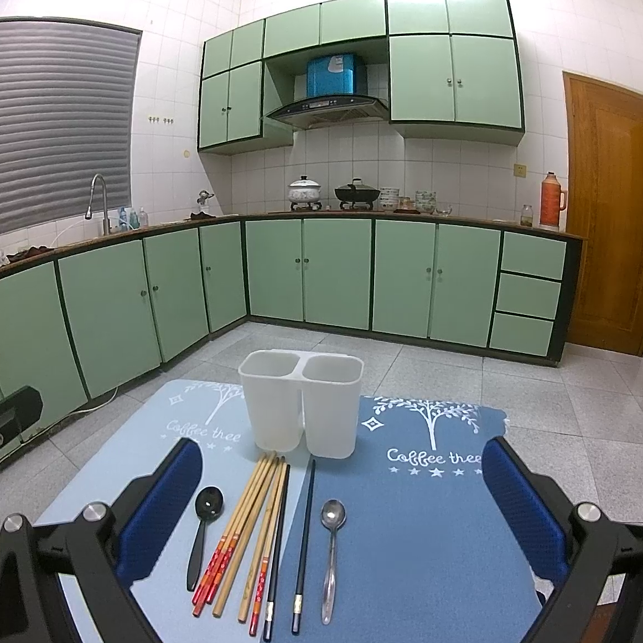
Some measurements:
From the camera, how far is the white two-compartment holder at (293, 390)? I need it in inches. Roughly 15.9 inches
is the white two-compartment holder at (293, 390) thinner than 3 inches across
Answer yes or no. No
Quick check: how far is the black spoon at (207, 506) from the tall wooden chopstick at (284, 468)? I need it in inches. Roughly 4.5 inches
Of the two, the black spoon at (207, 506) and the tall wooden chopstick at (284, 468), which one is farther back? The tall wooden chopstick
